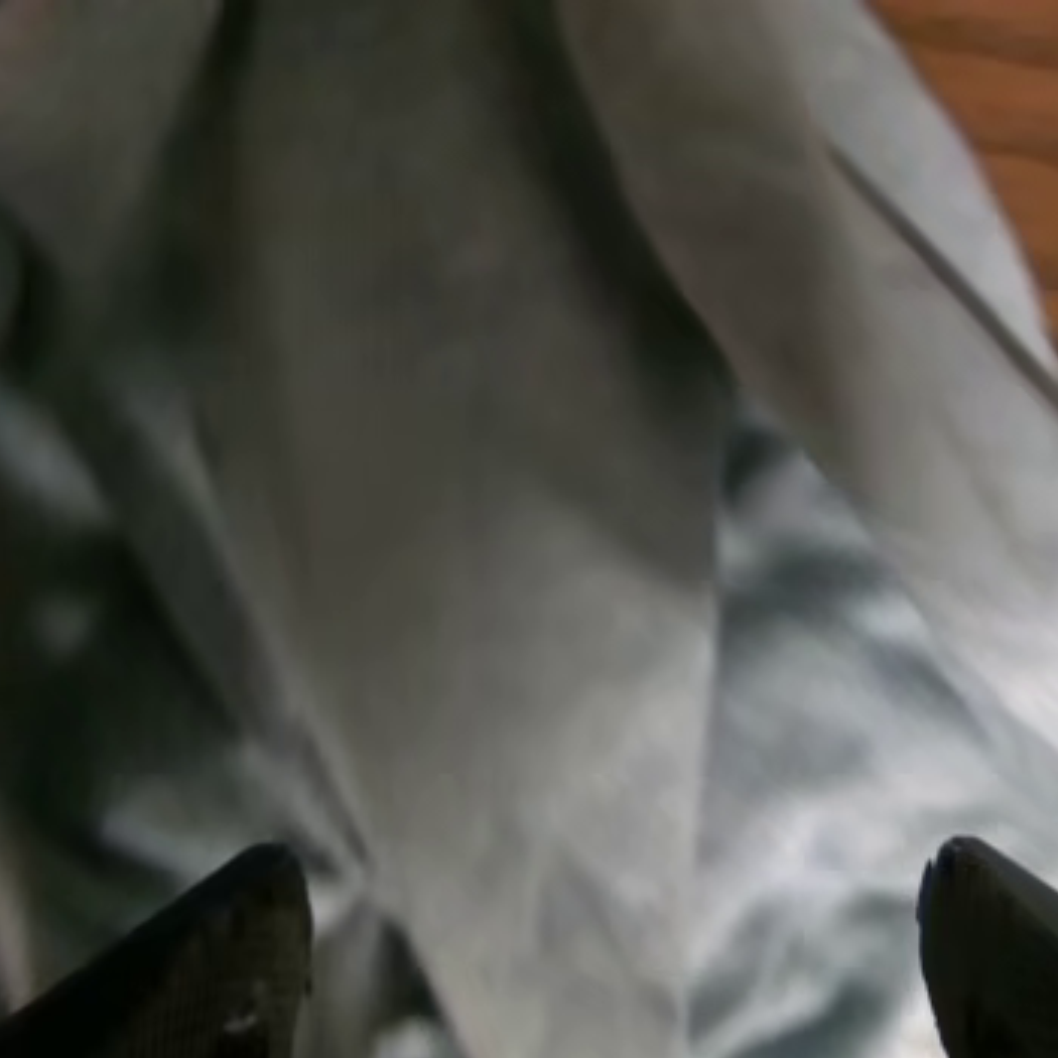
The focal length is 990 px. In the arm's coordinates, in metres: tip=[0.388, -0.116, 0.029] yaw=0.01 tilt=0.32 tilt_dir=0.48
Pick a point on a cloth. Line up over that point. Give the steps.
Cloth: at (533, 530)
Where the gripper would land: (545, 748)
Gap right in the picture ~ -0.001 m
Gap up in the picture ~ 0.028 m
Picture right, in the arm's axes = (cos(yaw), sin(yaw)) = (cos(0.01), sin(0.01)) = (1.000, 0.010)
Picture up, in the arm's axes = (-sin(yaw), cos(yaw)) = (-0.010, 1.000)
Move = gap right * picture right + gap up * picture up = -0.001 * (1.000, 0.010) + 0.028 * (-0.010, 1.000) = (-0.001, 0.028) m
New position = tip + move = (0.388, -0.116) + (-0.001, 0.028) = (0.387, -0.088) m
Distance to move = sqrt((-0.001)**2 + 0.028**2) = 0.028 m
Lined up before the move (within 0.02 m)? 0.028 >= 0.02, so no
